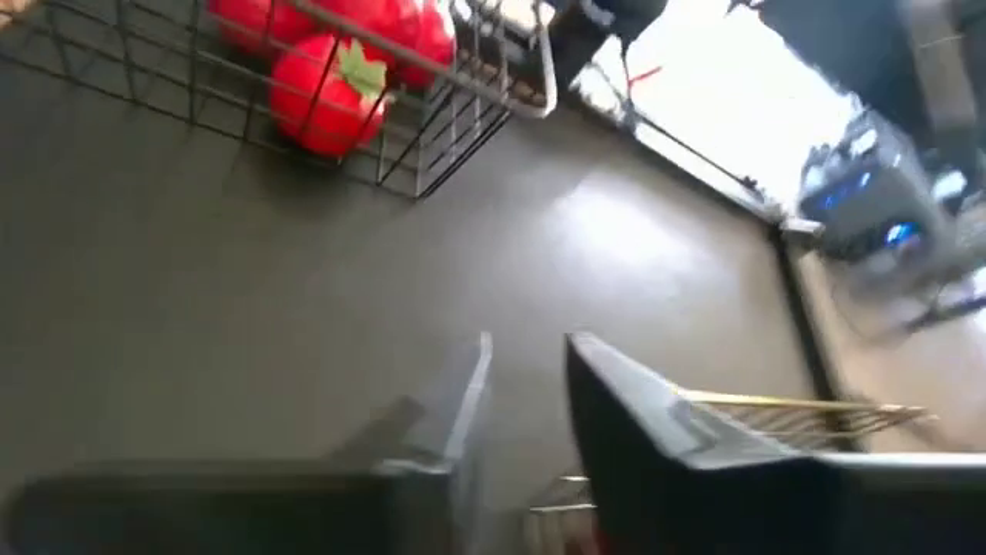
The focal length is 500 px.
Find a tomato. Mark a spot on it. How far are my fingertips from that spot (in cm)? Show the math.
Where the fingertips would meet: pixel (542, 364), depth ≈ 10.9 cm
Tomato: pixel (344, 124), depth ≈ 30.0 cm
Forward = object depth - fingertip depth = 30.0 - 10.9 = 19.1 cm
Right of the fingertips ≈ -10.0 cm
Down from the fingertips ≈ -11.2 cm
Straight-line distance = √(forward² + right² + down²) = √(19.1² + (-10.0)² + (-11.2)²) = 24.3 cm
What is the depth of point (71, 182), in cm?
24.4
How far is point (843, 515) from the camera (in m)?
0.037
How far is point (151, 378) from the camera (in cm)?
22.3
